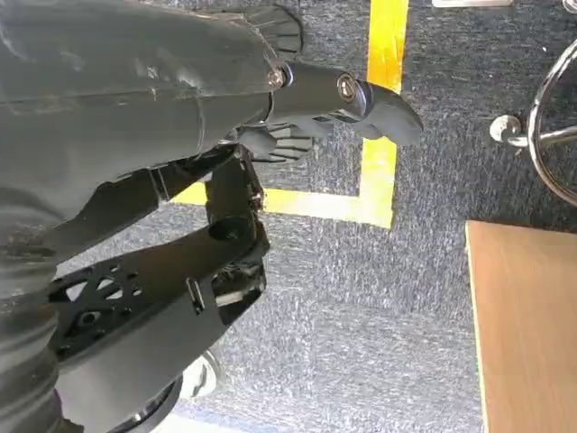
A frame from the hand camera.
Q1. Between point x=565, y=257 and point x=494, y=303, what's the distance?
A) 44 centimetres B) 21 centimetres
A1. B

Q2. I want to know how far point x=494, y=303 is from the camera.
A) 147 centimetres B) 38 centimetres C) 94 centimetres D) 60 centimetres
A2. D

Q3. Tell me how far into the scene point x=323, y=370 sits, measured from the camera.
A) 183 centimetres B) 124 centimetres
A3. B

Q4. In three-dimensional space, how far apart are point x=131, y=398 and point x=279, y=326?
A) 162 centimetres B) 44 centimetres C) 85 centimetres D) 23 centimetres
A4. C

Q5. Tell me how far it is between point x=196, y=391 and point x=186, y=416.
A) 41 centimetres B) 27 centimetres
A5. B

